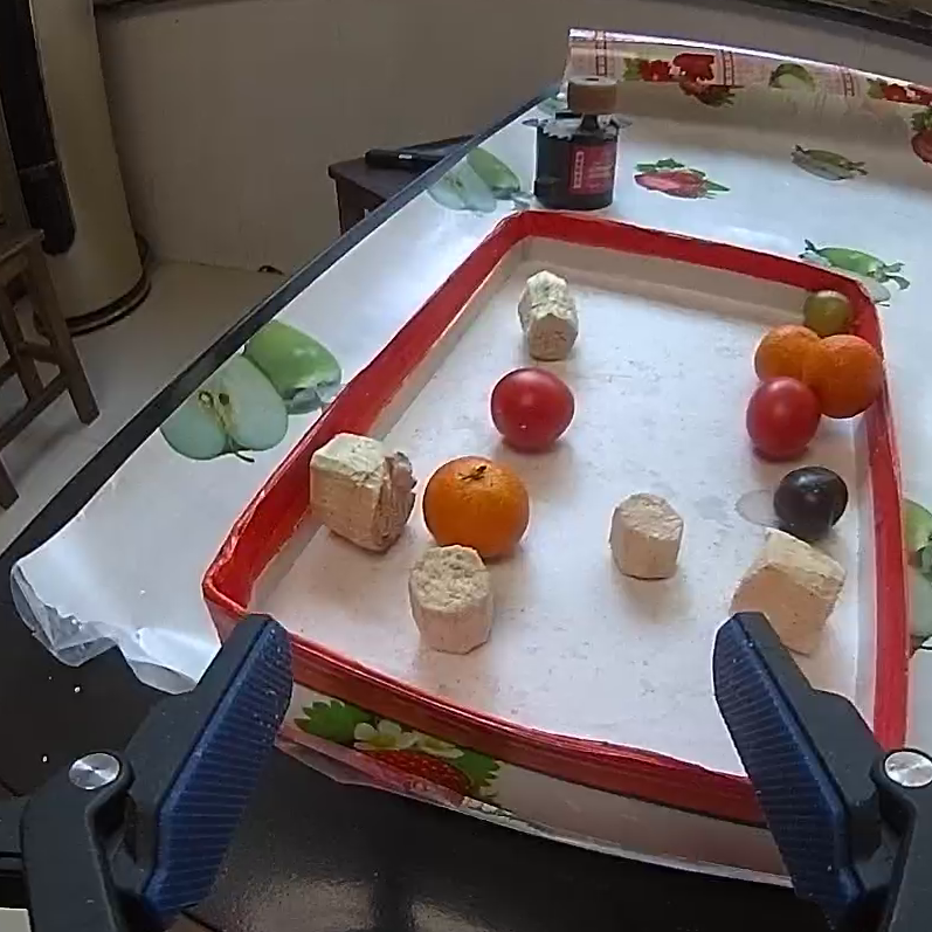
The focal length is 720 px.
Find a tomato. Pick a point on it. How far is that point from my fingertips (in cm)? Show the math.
Where the fingertips would meet: pixel (498, 622), depth: about 13.1 cm
Tomato: pixel (533, 408), depth: about 27.3 cm
Forward = object depth - fingertip depth = 27.3 - 13.1 = 14.2 cm
Right of the fingertips: about 1.3 cm
Down from the fingertips: about -4.4 cm
Total distance = sqrt(forward^2 + right^2 + down^2) = sqrt(14.2^2 + 1.3^2 + (-4.4)^2) = 14.9 cm
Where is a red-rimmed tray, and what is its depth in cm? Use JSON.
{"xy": [254, 556], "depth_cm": 21.9}
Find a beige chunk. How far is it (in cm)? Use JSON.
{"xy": [793, 582], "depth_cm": 20.4}
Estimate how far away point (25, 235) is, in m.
1.232
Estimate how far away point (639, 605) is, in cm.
22.9
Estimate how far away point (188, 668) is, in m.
0.198
